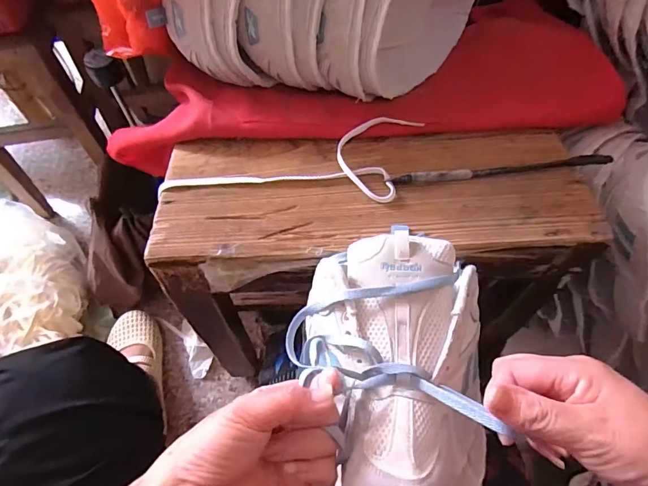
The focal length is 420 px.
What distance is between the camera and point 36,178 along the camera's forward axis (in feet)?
3.379

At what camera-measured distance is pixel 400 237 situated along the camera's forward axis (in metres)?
0.327

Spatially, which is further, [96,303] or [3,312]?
[96,303]

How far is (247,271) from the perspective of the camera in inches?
15.43

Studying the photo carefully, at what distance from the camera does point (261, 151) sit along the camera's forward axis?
0.452 m

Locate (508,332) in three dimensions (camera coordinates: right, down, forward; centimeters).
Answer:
(25.8, 12.6, 58.8)

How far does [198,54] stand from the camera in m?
0.438

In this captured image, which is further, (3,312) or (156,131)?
(3,312)

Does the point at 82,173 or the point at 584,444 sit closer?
the point at 584,444

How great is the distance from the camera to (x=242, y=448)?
0.254 metres

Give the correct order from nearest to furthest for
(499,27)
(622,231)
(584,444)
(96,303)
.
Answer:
(584,444), (622,231), (499,27), (96,303)

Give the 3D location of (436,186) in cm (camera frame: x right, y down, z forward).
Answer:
(11.3, -5.6, 42.0)

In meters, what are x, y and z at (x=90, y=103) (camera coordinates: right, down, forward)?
(-0.440, -0.263, 0.790)

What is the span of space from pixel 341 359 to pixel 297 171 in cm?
20.0

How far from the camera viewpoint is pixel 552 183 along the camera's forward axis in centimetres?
42.5

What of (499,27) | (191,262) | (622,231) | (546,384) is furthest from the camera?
(499,27)

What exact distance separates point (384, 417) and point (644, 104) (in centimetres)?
45.5

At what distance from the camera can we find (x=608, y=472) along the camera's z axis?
23.2 centimetres

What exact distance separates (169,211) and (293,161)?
5.29 inches

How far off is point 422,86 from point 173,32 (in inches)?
11.11

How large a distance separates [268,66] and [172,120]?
11.8 cm

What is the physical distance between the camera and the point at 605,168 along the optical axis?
450 mm

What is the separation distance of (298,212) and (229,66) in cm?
17.3
